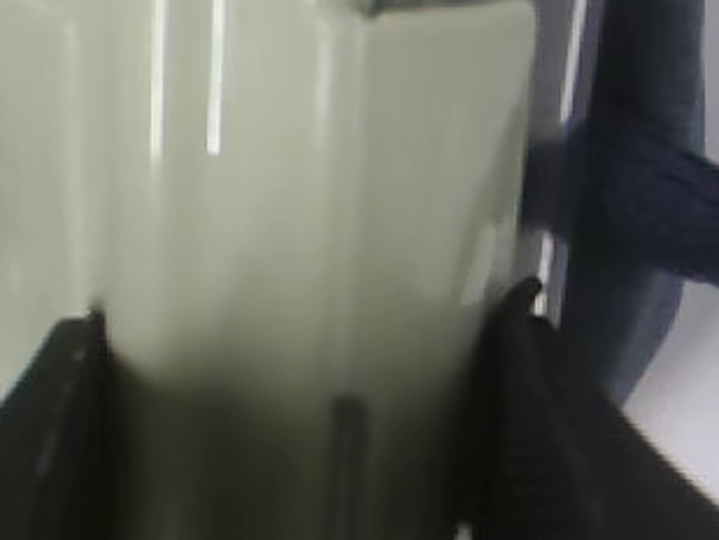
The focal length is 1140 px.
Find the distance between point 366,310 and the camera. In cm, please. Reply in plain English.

Seen from the camera, point 366,310 lies at a depth of 9.8 cm.

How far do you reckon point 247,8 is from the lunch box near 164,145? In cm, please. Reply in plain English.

Measured point to point, point 247,8 and the lunch box near 164,145 are 1.5 cm apart.

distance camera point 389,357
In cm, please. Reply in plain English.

The z-distance from the camera to point 389,357 is 10.0 cm.

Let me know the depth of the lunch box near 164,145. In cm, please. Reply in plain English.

From where the picture was taken, the lunch box near 164,145 is about 9.8 cm away.

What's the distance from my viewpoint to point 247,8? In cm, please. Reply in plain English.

The estimated depth of point 247,8 from the camera is 9.2 cm.

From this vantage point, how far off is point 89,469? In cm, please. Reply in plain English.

Along the camera's viewing axis, point 89,469 is 9.6 cm out.

